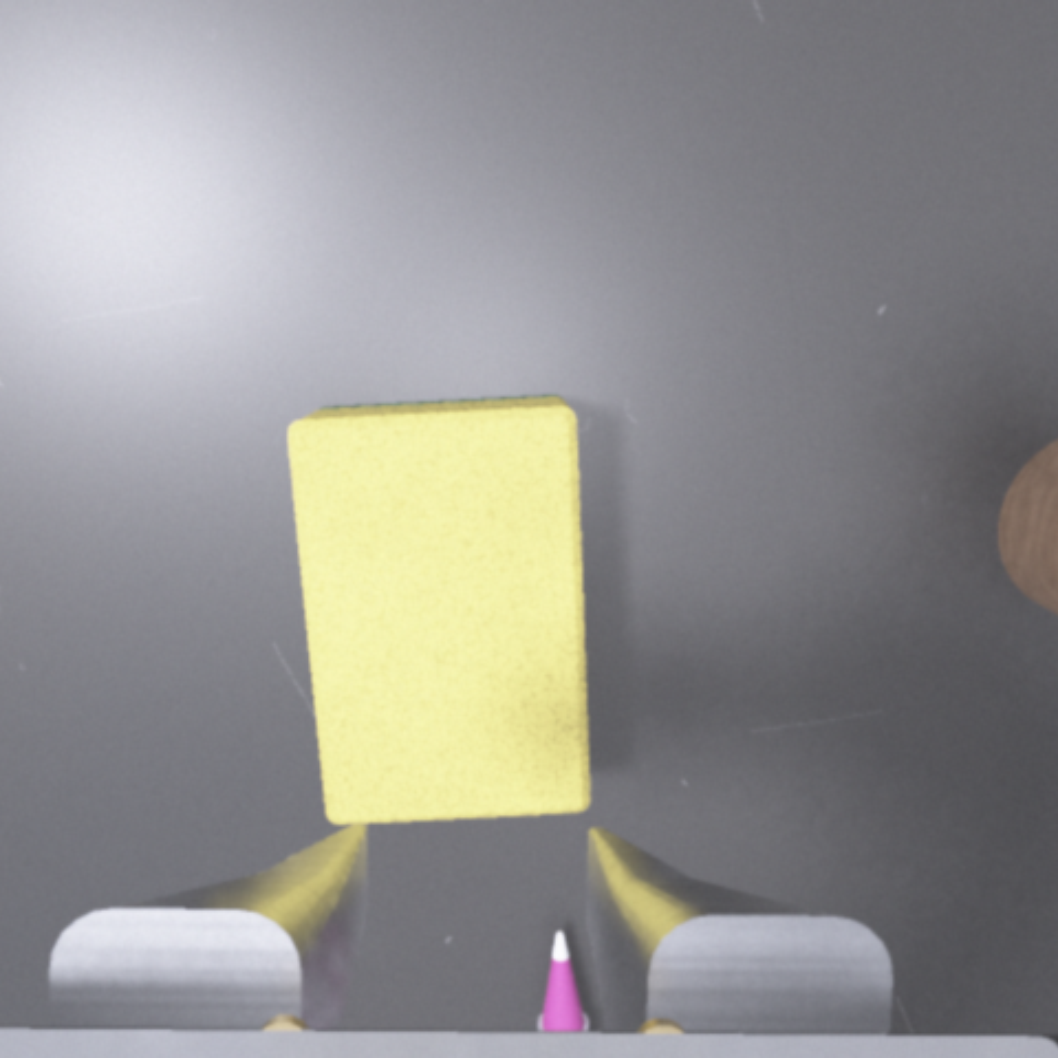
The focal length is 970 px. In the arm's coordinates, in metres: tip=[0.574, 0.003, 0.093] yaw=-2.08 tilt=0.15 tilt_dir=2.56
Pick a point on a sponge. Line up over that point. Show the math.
Sponge: at (444, 607)
Spot straight below the gripper: (485, 670)
Offset right in the image ≈ -0.011 m
Offset up in the image ≈ 0.015 m
Image right, in the arm's axes = (cos(yaw), sin(yaw)) = (cos(-2.08), sin(-2.08)) = (-0.487, -0.873)
Image up, in the arm's axes = (-sin(yaw), cos(yaw)) = (0.873, -0.487)
Move = offset right × image right + offset up × image up = -0.011 × (-0.487, -0.873) + 0.015 × (0.873, -0.487) = (0.018, 0.002) m
Target = tip + move = (0.574, 0.003) + (0.018, 0.002) = (0.592, 0.005) m
Distance to move = √(0.018² + 0.002²) = 0.018 m
Already lined up (within 0.02 m)? 0.018 < 0.02, so yes
